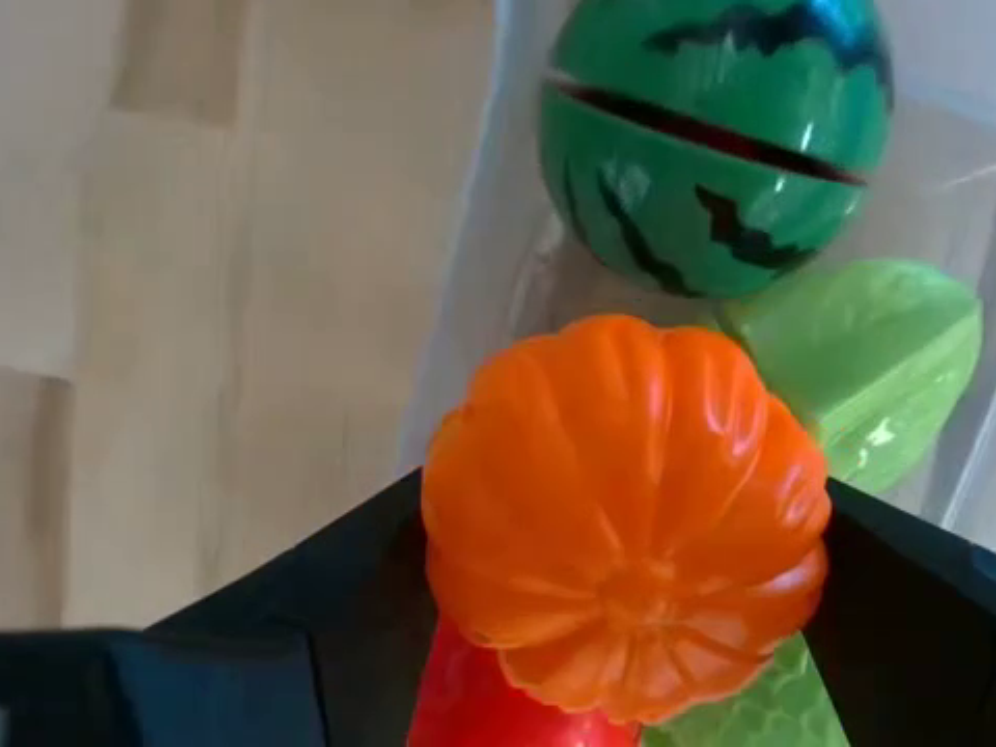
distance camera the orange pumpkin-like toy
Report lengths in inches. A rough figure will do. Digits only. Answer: 3
